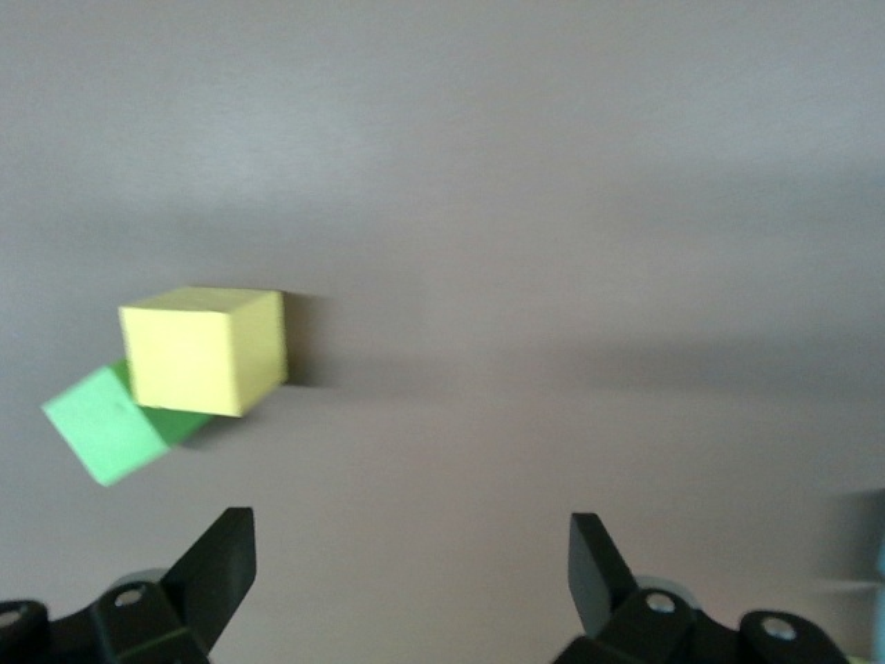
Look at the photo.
Q1. What distance separates the green cube at (115, 435) from the camera in m? Leave out the unit.
A1. 0.315

Q2. Figure out the distance from the fingertips to the yellow block at (203, 346). Use m. Leave out the unit.
A2. 0.182

Q3. Side of the green cube at (115, 435) with respect to the end effector: left or right?
A3. left

